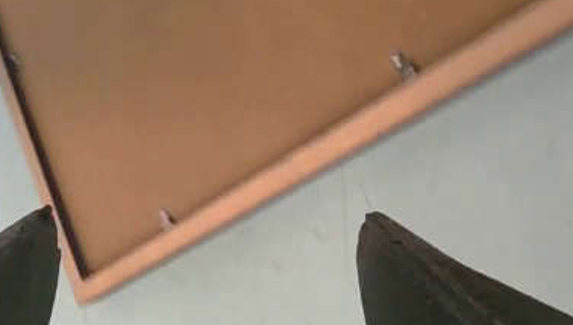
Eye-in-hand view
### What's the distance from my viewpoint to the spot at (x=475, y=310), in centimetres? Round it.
9 cm.

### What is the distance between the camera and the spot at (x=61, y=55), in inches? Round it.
19 in.

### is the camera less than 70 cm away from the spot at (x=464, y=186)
Yep.

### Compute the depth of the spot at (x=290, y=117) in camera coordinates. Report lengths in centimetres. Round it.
37 cm.

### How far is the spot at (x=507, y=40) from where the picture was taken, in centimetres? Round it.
30 cm.

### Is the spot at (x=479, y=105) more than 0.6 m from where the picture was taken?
Nope.

